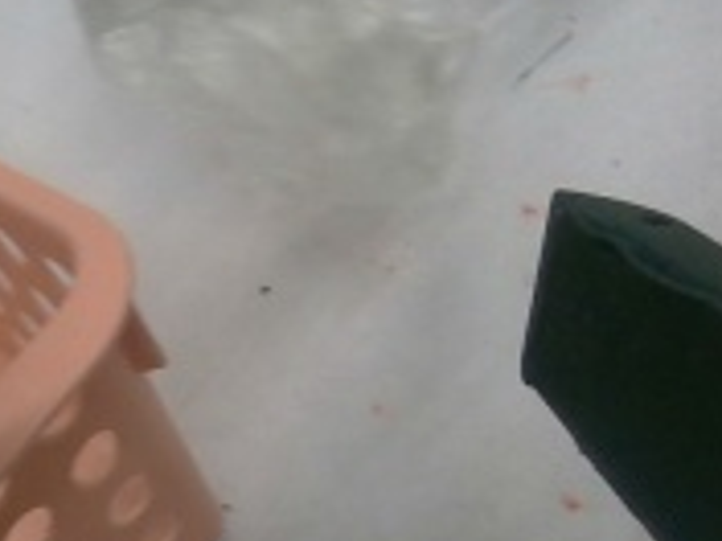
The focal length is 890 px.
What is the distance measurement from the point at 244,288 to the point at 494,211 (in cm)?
6.1

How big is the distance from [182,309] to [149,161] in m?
0.06

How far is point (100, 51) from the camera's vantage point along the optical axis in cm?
29.4

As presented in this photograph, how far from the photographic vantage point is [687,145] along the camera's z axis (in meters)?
0.22

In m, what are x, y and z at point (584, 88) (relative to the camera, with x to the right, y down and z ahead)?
(0.053, -0.045, 0.240)

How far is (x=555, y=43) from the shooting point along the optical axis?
0.827 feet

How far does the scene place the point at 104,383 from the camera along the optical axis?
0.407ft

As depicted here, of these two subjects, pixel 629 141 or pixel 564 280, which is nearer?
pixel 564 280

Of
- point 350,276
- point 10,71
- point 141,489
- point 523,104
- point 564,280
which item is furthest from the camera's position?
point 10,71

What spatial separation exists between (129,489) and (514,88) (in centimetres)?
15.2

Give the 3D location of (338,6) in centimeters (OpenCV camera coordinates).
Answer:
(-0.8, -8.1, 28.3)

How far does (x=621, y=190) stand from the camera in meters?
0.22

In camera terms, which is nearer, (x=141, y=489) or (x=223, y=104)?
(x=141, y=489)

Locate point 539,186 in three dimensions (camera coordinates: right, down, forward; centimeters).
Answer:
(4.0, -1.9, 22.2)

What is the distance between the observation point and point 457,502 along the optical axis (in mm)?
175

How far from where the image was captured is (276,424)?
192 mm

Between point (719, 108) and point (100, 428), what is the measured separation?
0.544 ft

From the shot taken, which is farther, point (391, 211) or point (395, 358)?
point (391, 211)

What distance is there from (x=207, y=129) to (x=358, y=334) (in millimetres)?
89

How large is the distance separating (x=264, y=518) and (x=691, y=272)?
11.0cm

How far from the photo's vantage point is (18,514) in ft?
0.39

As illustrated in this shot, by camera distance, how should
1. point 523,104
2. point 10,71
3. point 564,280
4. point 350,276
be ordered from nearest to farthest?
1. point 564,280
2. point 350,276
3. point 523,104
4. point 10,71

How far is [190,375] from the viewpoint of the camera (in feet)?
0.67
